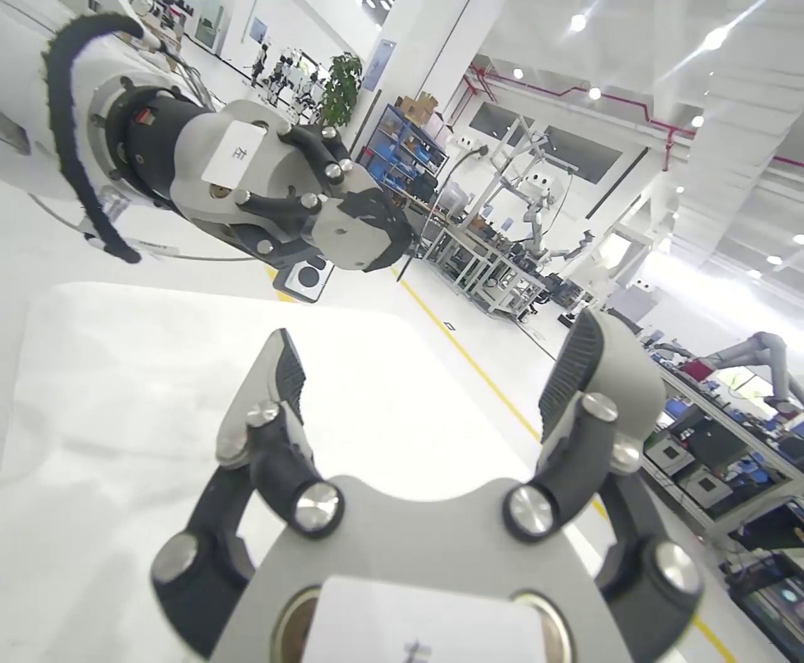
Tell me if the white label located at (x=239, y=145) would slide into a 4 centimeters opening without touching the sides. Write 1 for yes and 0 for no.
1

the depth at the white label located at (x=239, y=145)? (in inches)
5.9 inches

